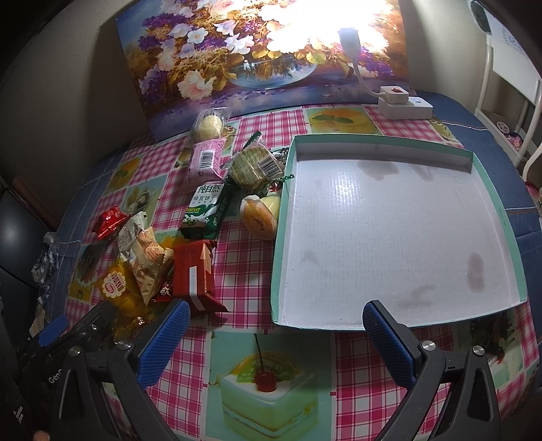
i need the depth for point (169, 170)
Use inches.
Somewhere near 13.0 in.
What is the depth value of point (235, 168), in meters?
0.222 m or so.
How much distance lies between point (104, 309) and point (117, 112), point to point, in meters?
My estimate is 0.639 m.
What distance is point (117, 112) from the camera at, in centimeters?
It's roughly 41.6 cm from the lens.
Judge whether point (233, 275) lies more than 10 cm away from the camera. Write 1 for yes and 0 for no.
1
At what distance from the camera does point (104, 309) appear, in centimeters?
Point (104, 309) sits about 12.8 cm away.
